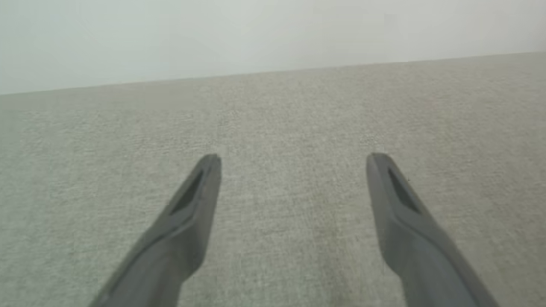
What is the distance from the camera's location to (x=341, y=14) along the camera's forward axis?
50.1 centimetres

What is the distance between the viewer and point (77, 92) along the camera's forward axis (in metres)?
0.313

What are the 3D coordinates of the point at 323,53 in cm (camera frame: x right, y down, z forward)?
(7.3, -14.7, 52.6)

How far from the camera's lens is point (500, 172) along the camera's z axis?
18.9 cm

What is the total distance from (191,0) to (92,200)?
35.4cm

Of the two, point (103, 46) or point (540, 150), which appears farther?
point (103, 46)

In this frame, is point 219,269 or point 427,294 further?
point 219,269

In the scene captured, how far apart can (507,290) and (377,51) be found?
1.502 feet

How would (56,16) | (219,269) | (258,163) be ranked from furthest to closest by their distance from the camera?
(56,16) > (258,163) > (219,269)

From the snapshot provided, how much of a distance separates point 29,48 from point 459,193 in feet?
1.697

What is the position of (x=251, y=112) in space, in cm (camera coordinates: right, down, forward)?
(-1.5, -2.9, 25.8)

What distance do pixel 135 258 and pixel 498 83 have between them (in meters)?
0.323

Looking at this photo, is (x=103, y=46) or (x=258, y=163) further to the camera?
(x=103, y=46)

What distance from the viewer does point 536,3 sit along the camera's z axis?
527 mm

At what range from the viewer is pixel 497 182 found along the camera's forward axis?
0.183 metres

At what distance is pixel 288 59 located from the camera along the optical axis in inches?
20.62

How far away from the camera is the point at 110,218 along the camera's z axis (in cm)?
17.5

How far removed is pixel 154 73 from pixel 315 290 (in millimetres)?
440

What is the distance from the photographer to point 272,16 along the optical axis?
1.604ft

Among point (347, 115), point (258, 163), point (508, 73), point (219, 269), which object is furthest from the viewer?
point (508, 73)

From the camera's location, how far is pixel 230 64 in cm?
51.6

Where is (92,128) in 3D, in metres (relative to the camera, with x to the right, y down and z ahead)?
(-0.124, -0.017, 0.251)

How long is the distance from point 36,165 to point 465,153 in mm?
252
